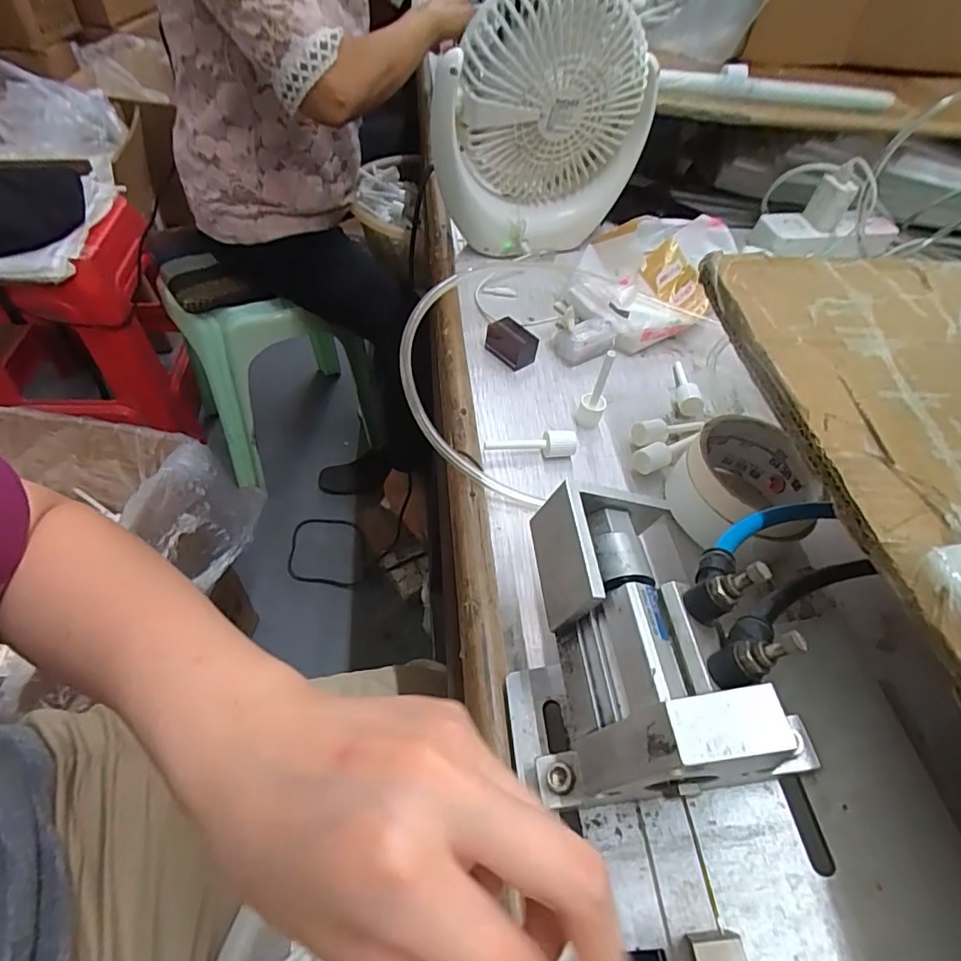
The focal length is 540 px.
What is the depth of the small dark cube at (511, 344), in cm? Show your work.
Edges: (488, 325), (533, 362)
Actual size ≈ 4.8 cm
Size in the image = √((533 − 488)² + (362 − 325)²) = 58 px
Depth = focal length × actual size ÷ size in the image = 540 × 4.8 ÷ 58 = 44.7 cm
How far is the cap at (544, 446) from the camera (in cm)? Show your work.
Edges: (483, 445), (577, 445)
Actual size ≈ 6.7 cm
Size in the image = 577 − 483 = 94 px
Depth = focal length × actual size ÷ size in the image = 540 × 6.7 ÷ 94 = 38.5 cm
